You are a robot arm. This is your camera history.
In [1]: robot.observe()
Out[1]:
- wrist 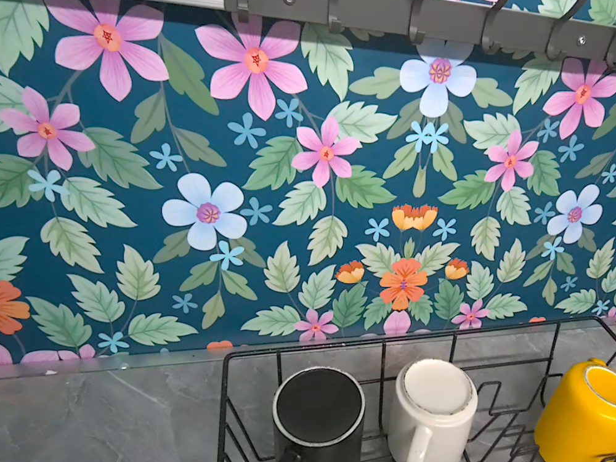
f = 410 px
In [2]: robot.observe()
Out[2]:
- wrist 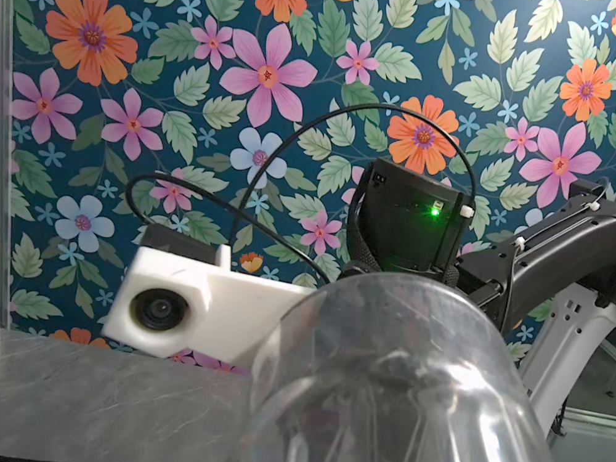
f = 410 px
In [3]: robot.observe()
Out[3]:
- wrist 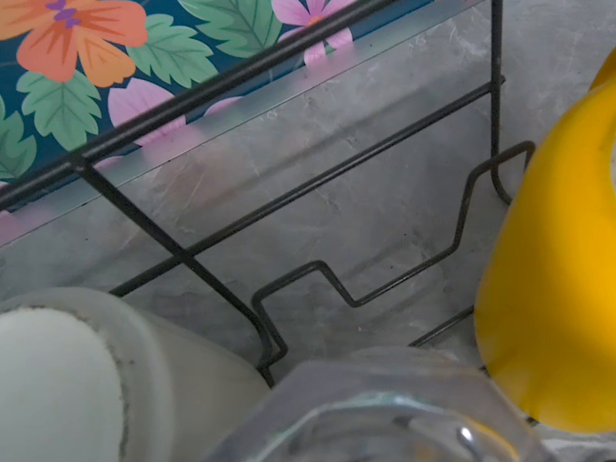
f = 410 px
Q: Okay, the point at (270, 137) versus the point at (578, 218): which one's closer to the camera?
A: The point at (578, 218)
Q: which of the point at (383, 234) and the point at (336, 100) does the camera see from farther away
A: The point at (336, 100)
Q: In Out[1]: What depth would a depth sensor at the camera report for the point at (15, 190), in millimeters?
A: 487 mm
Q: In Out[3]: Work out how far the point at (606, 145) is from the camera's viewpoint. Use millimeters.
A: 81 mm
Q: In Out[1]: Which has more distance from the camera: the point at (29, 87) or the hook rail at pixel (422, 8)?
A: The point at (29, 87)
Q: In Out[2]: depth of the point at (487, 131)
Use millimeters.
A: 660 mm
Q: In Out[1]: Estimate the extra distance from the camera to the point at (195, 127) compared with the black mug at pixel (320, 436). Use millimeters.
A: 136 mm
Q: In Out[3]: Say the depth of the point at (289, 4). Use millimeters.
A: 279 mm
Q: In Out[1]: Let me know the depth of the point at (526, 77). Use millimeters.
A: 453 mm
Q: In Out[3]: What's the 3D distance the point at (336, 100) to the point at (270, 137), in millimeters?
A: 46 mm
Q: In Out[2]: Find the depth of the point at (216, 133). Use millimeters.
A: 708 mm
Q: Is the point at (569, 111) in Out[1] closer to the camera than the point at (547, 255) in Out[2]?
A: No
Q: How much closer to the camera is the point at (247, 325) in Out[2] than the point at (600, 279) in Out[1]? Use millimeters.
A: 404 mm
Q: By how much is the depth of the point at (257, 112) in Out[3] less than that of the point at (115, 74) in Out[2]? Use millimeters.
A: 405 mm
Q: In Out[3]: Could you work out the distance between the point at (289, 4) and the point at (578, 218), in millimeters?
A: 249 mm
